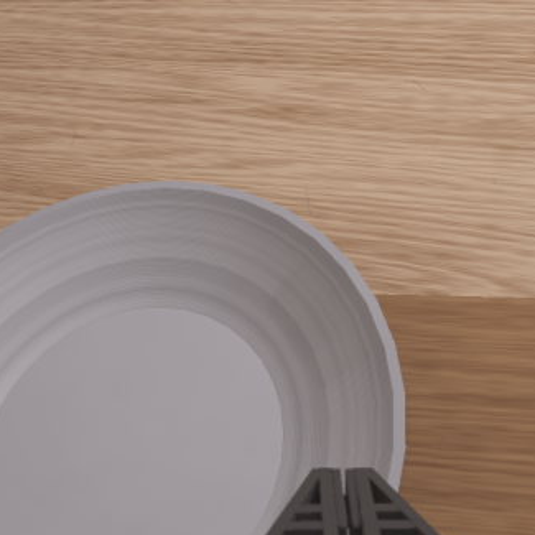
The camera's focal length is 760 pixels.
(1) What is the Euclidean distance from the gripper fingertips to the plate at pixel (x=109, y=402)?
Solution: 10.2 cm
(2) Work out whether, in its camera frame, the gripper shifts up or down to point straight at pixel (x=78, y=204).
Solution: up
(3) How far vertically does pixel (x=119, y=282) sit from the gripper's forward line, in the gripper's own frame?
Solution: up 2.1 cm
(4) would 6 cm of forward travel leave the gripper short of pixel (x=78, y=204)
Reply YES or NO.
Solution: YES
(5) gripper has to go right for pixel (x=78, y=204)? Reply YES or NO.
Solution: NO
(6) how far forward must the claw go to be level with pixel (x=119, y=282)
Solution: 10.1 cm
